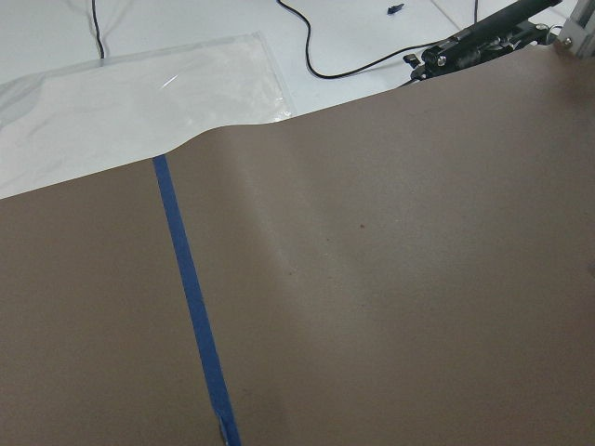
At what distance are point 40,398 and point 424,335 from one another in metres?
0.225

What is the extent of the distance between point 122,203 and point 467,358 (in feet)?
0.828

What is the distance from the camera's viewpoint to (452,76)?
37.6 centimetres

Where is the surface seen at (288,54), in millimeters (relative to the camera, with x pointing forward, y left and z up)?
(570, 12, 226)

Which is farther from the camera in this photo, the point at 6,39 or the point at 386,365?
the point at 6,39

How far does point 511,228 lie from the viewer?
0.294 meters

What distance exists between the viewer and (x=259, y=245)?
29.3 cm

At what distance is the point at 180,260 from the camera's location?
28.9 cm

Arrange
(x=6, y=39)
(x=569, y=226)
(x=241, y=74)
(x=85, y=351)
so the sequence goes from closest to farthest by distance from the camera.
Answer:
(x=85, y=351)
(x=569, y=226)
(x=241, y=74)
(x=6, y=39)

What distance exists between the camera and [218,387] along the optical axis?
0.245 m

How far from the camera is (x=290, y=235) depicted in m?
0.297

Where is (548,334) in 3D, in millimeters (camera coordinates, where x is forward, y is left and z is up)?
(254, -148, -64)

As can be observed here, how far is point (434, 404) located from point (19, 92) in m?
0.583

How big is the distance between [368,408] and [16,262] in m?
0.248

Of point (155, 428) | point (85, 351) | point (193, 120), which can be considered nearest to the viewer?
point (155, 428)

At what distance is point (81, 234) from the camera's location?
0.992ft

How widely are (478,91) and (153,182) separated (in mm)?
276

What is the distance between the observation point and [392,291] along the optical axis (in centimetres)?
27.3

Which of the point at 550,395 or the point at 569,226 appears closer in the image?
the point at 550,395

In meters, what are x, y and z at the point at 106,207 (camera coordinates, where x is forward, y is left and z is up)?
(0.314, 0.139, 0.013)

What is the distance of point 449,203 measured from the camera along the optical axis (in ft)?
1.008

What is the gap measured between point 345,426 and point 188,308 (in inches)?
4.59

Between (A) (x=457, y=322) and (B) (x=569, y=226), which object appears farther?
(B) (x=569, y=226)
